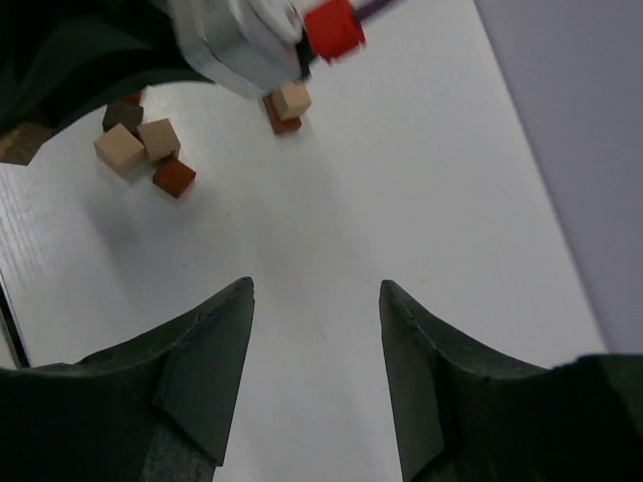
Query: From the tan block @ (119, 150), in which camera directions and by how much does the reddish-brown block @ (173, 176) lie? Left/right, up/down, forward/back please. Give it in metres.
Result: right by 0.036 m, down by 0.018 m and forward by 0.031 m
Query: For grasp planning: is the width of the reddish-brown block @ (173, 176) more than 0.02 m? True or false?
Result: true
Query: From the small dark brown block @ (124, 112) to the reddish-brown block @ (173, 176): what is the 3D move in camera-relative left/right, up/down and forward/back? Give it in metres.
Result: right by 0.044 m, down by 0.058 m and forward by 0.009 m
